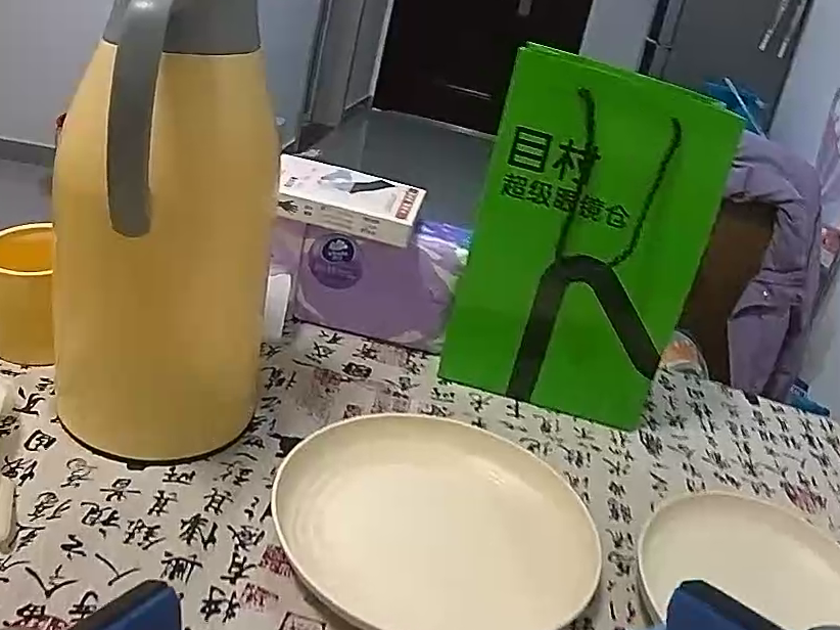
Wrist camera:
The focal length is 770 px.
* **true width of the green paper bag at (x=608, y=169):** 0.175 m
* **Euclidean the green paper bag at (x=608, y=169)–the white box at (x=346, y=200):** 0.207 m
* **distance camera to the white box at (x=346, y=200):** 0.595 m
